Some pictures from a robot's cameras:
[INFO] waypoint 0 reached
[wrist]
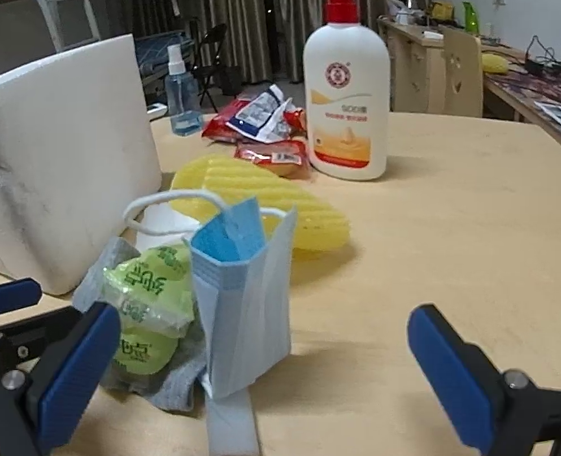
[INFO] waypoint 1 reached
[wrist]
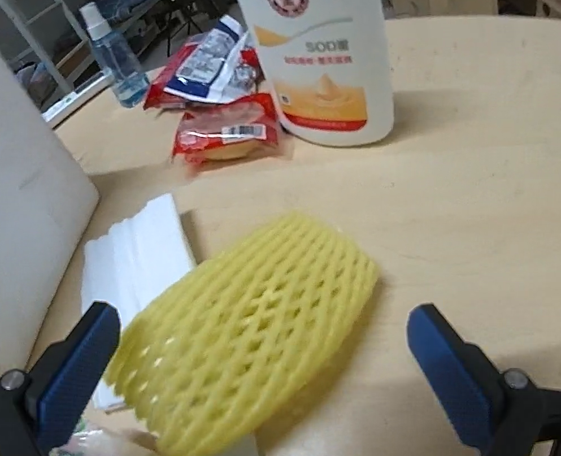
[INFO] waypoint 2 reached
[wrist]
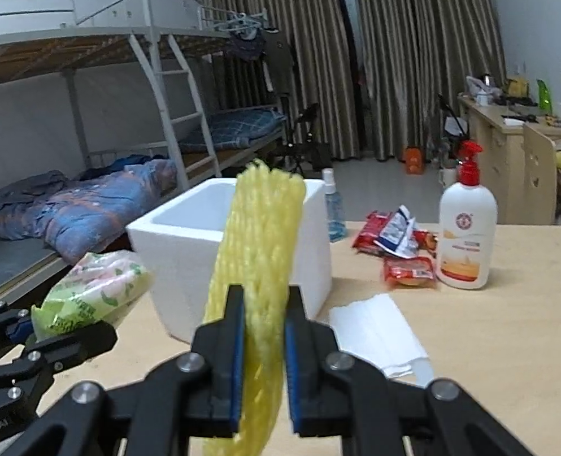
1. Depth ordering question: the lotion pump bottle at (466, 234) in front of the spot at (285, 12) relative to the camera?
Yes.
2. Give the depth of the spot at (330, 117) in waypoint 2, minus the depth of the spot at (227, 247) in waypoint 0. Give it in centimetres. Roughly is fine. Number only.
357
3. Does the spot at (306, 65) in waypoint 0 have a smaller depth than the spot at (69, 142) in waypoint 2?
Yes.
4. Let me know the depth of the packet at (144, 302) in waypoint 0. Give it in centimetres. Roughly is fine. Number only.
14
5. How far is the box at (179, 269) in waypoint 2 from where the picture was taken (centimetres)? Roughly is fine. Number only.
34
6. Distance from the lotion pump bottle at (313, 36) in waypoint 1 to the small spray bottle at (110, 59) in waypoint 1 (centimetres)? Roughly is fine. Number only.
26
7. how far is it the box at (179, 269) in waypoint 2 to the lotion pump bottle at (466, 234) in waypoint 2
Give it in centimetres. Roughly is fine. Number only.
34
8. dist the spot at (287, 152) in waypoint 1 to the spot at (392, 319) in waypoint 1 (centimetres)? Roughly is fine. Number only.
13
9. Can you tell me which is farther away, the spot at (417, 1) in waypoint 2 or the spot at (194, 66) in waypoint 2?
spot at (194, 66) in waypoint 2
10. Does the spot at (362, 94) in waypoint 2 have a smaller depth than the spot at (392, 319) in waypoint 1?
No.
